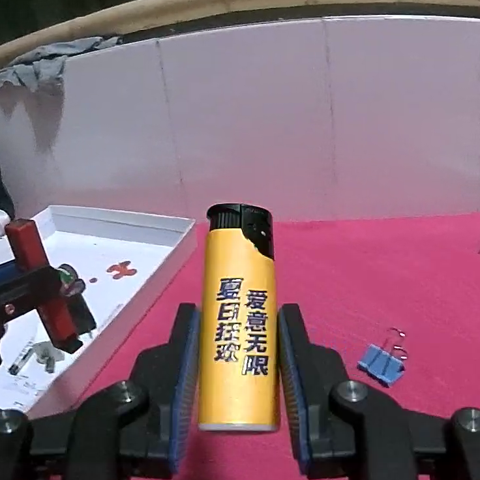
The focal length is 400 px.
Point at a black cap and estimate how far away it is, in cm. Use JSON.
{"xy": [227, 217], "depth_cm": 14.0}
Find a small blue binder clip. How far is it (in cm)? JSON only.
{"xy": [381, 363], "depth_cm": 27.3}
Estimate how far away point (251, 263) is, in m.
0.129
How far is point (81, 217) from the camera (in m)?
0.536
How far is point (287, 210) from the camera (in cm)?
51.0
